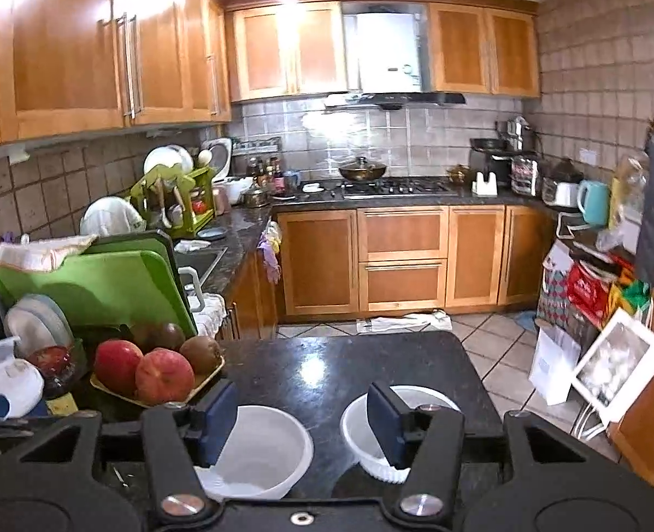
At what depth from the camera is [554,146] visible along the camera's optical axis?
8.128 ft

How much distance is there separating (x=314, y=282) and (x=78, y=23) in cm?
216.8

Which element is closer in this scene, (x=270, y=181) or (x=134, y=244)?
(x=134, y=244)

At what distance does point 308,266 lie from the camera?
270.7 centimetres

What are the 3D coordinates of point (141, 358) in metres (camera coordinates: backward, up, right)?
(-0.536, -0.132, -0.269)

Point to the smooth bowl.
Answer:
(265,455)

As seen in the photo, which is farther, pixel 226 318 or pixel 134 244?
pixel 226 318

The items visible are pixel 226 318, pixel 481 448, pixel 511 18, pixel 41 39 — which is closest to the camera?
pixel 481 448

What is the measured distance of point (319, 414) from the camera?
1.678 feet

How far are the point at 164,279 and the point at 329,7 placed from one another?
248.7 centimetres

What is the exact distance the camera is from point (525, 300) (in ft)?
9.18

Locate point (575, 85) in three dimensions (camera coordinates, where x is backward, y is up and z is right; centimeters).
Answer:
(-207.5, 117.6, 159.7)

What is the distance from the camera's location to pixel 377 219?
2597 mm

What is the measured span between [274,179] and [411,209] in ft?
3.10

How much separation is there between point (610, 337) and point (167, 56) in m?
2.13

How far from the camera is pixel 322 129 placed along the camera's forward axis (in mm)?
2979

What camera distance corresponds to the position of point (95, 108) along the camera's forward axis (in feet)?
3.14

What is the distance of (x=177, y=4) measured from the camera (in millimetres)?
1508

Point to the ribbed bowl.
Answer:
(426, 400)
